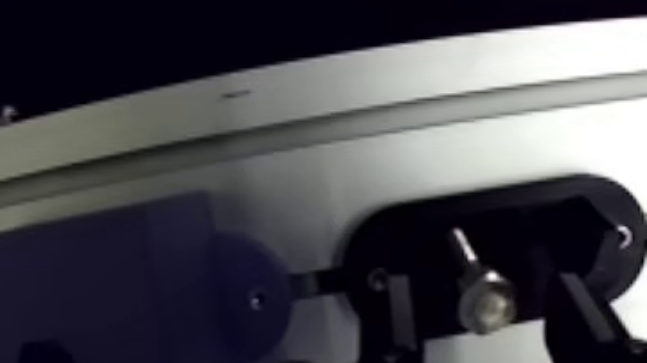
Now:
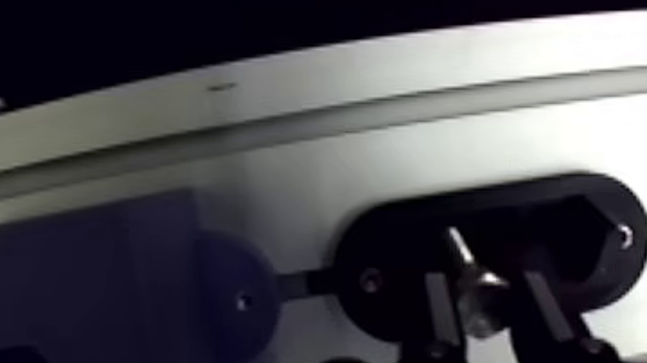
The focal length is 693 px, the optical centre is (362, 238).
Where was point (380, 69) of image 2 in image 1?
[388, 76]
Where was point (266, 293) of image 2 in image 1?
[278, 292]
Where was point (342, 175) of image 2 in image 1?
[351, 178]
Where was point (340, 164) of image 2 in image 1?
[349, 168]
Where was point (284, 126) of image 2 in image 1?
[296, 131]
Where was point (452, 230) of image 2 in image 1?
[456, 231]
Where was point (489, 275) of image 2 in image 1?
[492, 274]
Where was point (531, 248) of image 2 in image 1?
[532, 248]
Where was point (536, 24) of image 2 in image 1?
[538, 31]
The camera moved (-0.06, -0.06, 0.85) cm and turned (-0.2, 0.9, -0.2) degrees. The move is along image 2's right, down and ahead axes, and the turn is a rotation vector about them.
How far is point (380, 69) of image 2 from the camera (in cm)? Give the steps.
Same point in image 1: (388, 76)
Lens distortion: small
Without the rotation = (388, 76) rotated by (0.2, -0.9, 0.2) degrees = (378, 74)
Parallax in y = 74 - 69 = 5 px, too small to triangulate
Depth ~ 21.4 cm
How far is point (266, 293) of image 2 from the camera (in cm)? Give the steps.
Same point in image 1: (278, 292)
Lens distortion: small
Without the rotation = (278, 292) rotated by (0.2, -0.9, 0.2) degrees = (267, 289)
Parallax in y = 289 - 293 = -4 px, too small to triangulate
Depth ~ 21.3 cm
